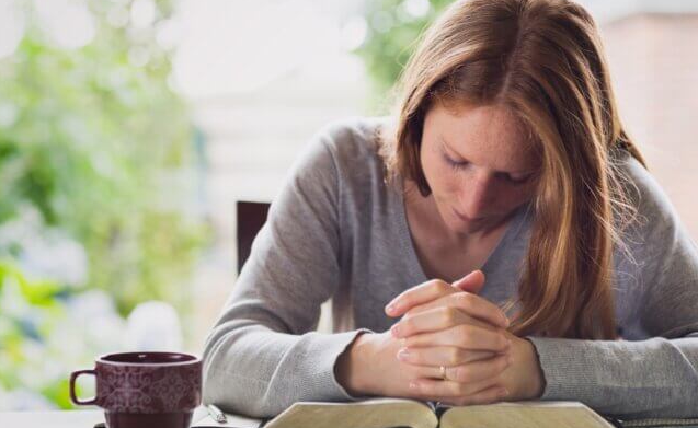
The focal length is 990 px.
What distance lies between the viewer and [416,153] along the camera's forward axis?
148 centimetres

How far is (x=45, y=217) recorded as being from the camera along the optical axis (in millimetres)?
3879

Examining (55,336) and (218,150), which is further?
(218,150)

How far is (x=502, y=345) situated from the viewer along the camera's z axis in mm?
1168

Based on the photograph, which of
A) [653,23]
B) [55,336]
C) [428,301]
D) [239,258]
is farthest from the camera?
[653,23]

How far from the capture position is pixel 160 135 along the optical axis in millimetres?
4359

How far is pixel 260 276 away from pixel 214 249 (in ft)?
10.2

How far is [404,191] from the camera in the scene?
5.20 ft

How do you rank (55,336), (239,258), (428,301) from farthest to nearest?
(55,336) → (239,258) → (428,301)

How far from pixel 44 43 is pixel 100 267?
96 centimetres

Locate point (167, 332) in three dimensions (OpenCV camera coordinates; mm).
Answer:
(-602, 392, 3279)

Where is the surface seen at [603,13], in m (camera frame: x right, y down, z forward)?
(1.14, -0.90, 4.40)

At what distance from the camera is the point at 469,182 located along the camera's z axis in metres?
1.34

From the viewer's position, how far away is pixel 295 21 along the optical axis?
4.31 m

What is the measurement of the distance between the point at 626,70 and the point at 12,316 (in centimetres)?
283

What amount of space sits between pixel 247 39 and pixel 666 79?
1.87 meters

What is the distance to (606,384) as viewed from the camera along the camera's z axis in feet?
3.91

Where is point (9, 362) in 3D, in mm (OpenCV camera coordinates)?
(-1121, 492, 3279)

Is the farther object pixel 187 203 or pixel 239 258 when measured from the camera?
pixel 187 203

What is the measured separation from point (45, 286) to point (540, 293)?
7.85 feet

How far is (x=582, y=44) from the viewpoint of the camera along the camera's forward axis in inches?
54.2

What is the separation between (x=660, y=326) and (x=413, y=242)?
394 mm

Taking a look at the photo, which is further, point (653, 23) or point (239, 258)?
point (653, 23)
